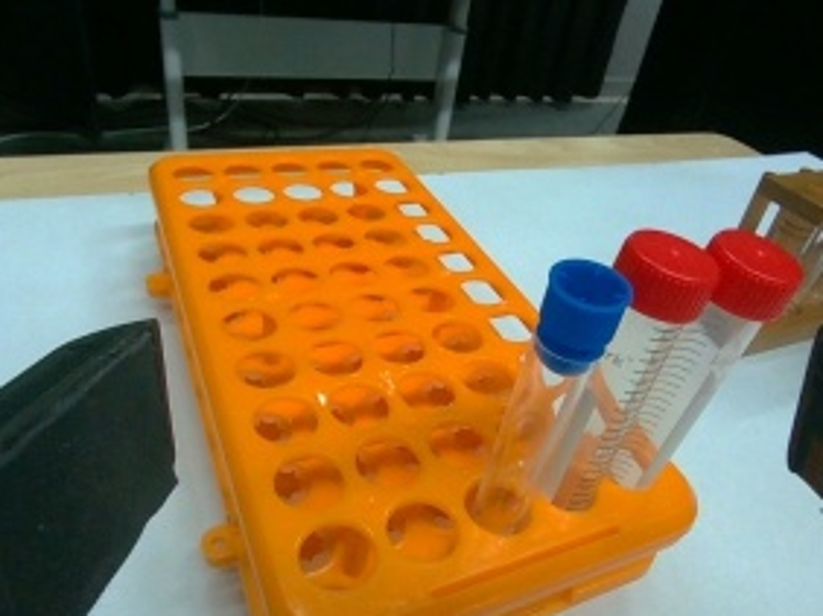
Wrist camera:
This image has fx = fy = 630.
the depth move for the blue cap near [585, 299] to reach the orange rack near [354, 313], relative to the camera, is farther
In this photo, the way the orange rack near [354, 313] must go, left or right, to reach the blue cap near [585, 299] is right.
